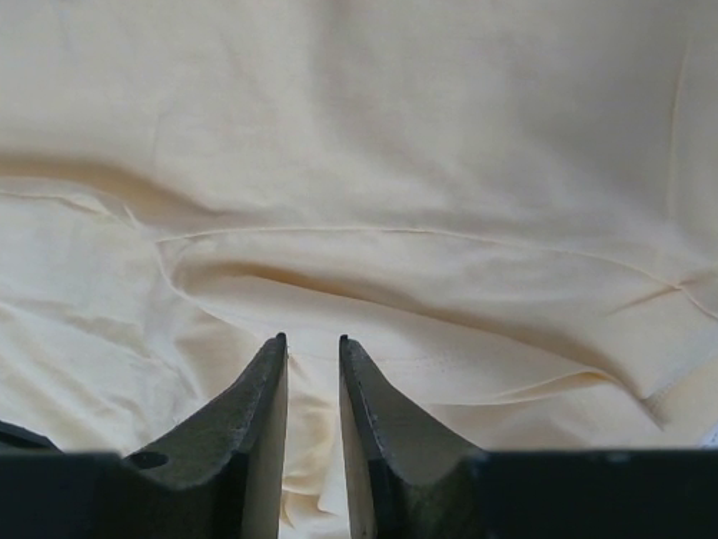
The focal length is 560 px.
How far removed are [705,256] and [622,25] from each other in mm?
80

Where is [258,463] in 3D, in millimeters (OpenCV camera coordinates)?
(-14, 27, 76)

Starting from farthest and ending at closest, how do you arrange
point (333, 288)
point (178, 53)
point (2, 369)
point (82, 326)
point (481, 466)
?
point (2, 369) > point (82, 326) > point (333, 288) > point (178, 53) > point (481, 466)

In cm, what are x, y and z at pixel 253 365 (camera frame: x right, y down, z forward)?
(-2.4, 2.2, 12.5)

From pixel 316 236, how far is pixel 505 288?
2.88 inches

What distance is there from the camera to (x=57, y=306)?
322 millimetres

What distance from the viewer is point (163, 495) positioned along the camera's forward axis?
0.040 meters

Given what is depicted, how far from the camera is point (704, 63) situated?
16.1 cm

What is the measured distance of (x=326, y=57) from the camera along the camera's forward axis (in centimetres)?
18.2

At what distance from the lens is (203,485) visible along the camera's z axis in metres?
0.043

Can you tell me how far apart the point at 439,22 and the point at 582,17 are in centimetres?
4.0

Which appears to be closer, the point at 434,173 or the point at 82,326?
the point at 434,173

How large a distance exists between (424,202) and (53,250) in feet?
0.700

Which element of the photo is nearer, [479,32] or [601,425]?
[479,32]

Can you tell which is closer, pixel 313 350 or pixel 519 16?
pixel 519 16

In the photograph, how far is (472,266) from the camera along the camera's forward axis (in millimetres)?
206

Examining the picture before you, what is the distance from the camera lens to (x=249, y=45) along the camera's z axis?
18.4cm

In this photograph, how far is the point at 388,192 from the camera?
0.661 feet

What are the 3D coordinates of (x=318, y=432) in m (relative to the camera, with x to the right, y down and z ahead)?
(-0.022, 0.088, 0.300)

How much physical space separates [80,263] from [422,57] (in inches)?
8.50

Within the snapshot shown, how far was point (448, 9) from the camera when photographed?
17.0 cm

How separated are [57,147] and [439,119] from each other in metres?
0.173

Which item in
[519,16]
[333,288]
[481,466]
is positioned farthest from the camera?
[333,288]
